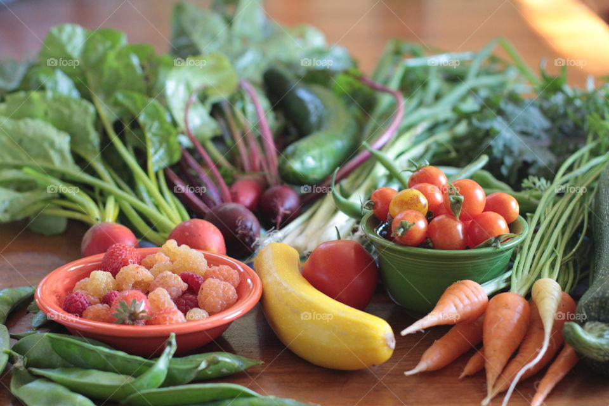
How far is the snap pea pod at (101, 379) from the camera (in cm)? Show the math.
Edge pixels: (34, 373), (176, 340)
True size ≈ 9.0 cm
Apparent size = √((176 − 34)² + (373 − 340)²) = 146 px
Focal length ≈ 1340 px
Depth = focal length × true size ÷ apparent size = 1340 × 9.0 ÷ 146 = 82.6 cm
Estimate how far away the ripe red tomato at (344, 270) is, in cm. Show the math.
Edge pixels: (310, 254), (375, 290)
True size ≈ 5.2 cm
Apparent size = √((375 − 310)² + (290 − 254)²) = 74 px
Depth = focal length × true size ÷ apparent size = 1340 × 5.2 ÷ 74 = 94.2 cm
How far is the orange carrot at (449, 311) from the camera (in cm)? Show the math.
Edge pixels: (400, 332), (486, 307)
True size ≈ 5.9 cm
Apparent size = √((486 − 400)² + (332 − 307)²) = 90 px
Depth = focal length × true size ÷ apparent size = 1340 × 5.9 ÷ 90 = 87.8 cm
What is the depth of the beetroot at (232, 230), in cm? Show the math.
Edge pixels: (217, 205), (249, 256)
True size ≈ 4.7 cm
Apparent size = √((249 − 217)² + (256 − 205)²) = 60 px
Depth = focal length × true size ÷ apparent size = 1340 × 4.7 ÷ 60 = 105.0 cm
